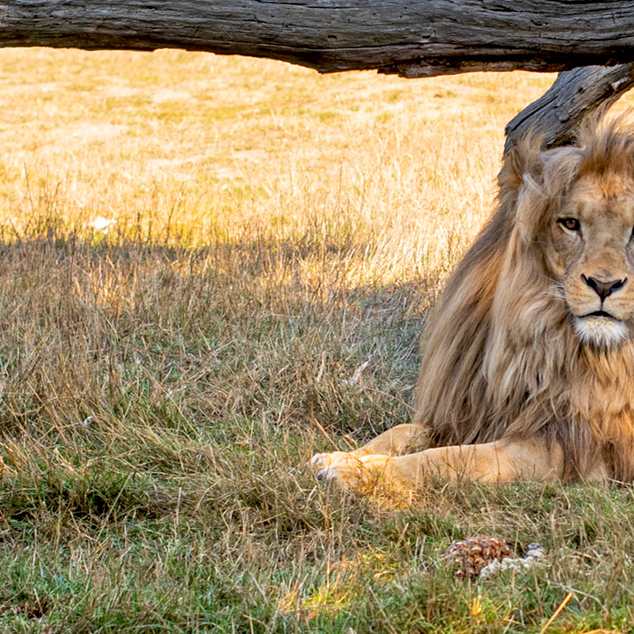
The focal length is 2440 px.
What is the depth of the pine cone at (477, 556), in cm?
756.6
